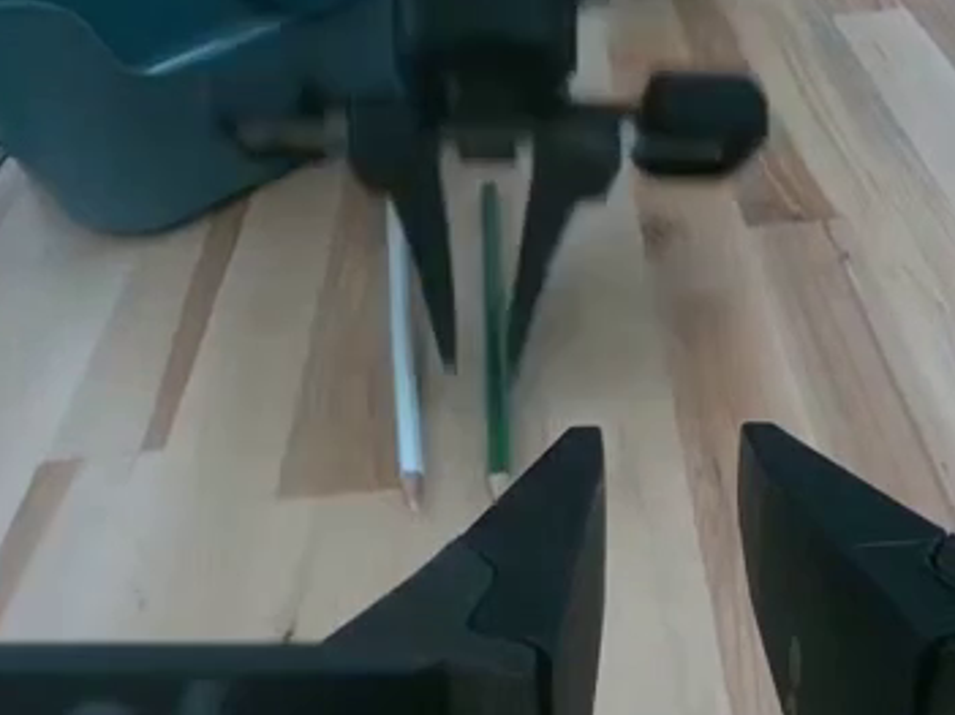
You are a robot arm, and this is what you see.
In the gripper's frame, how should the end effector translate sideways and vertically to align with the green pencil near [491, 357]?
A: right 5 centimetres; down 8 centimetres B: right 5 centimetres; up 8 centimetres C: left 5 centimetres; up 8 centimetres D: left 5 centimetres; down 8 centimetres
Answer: D
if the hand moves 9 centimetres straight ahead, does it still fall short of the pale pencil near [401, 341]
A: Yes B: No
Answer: A
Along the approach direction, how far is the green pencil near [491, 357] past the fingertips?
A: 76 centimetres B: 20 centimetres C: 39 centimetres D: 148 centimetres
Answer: B
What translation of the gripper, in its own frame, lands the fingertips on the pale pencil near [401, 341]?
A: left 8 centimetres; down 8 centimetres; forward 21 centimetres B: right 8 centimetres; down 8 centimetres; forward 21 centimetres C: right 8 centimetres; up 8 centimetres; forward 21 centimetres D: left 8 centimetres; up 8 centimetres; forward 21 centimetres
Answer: A
